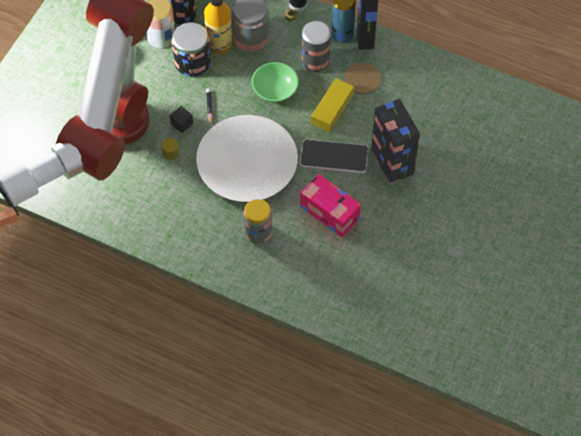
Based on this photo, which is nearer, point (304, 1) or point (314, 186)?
point (314, 186)

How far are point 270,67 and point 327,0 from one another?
3.073ft

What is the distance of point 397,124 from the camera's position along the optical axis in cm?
315.6

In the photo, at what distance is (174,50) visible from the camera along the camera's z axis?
336.6 centimetres

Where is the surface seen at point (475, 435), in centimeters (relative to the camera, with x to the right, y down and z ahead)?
(46.4, 54.6, 363.1)

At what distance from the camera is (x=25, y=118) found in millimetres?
3371

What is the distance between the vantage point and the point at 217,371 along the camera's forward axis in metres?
3.714

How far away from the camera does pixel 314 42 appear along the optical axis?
3330 mm

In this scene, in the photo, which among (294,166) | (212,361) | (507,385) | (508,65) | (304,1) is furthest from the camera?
(508,65)

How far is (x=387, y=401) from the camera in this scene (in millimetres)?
3675

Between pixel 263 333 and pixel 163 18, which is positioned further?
pixel 263 333

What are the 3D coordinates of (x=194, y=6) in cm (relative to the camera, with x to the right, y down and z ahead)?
(-23.0, -50.5, 346.7)

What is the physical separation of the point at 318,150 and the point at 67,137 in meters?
0.636

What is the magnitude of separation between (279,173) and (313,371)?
658 millimetres

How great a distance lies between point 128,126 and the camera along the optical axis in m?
3.319

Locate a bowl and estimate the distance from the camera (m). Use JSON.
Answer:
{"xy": [274, 81], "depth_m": 3.418}

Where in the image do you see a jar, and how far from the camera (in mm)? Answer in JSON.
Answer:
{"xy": [191, 49], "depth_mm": 3339}

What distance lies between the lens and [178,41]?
10.989ft

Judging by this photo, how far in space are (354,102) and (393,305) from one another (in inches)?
20.90
